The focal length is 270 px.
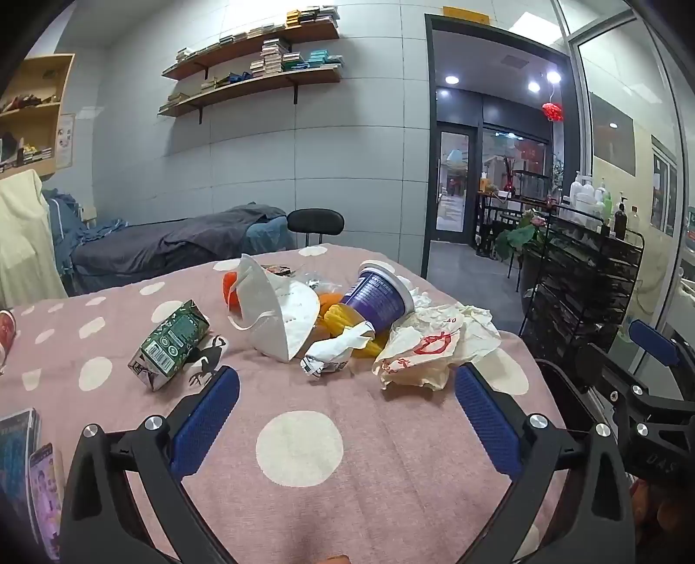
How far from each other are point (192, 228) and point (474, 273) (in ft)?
9.73

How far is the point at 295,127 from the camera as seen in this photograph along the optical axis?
1.25 metres

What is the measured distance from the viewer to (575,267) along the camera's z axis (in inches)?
34.73

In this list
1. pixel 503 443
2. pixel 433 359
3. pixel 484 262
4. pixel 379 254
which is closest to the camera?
pixel 503 443

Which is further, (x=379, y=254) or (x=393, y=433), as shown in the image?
(x=379, y=254)

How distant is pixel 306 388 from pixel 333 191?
1.30 m

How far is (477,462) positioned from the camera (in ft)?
0.47

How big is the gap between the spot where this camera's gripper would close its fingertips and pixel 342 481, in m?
0.09

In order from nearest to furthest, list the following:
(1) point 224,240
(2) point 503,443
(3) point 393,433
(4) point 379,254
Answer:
(2) point 503,443, (3) point 393,433, (4) point 379,254, (1) point 224,240

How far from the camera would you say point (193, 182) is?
4.774 ft

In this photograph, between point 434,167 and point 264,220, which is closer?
point 264,220

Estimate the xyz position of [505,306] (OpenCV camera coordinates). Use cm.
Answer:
(144.3, 14.2, 215.5)

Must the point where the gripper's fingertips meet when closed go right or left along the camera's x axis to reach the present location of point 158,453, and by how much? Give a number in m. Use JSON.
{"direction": "left", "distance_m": 0.053}

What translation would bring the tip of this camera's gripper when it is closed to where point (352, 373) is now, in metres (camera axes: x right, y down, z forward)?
(0.003, 0.045, 0.120)

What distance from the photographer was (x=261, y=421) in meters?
0.19

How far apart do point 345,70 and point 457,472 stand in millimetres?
1615

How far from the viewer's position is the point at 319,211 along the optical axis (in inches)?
51.31

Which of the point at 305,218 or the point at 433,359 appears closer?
the point at 433,359

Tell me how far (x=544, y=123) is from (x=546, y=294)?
4283 mm

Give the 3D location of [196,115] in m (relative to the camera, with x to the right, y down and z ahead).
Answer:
(-1.004, -1.163, 1.258)

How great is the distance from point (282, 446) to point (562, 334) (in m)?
1.30

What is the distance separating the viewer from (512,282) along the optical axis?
271.8 cm

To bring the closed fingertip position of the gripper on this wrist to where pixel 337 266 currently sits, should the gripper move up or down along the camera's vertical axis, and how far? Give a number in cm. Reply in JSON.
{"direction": "up", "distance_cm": 8.2}

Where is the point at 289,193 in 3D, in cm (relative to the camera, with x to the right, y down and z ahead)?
(-33.8, -55.5, 141.2)

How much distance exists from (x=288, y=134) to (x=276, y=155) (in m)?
0.14

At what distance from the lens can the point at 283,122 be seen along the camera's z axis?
1246mm

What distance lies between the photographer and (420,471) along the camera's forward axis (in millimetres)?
145
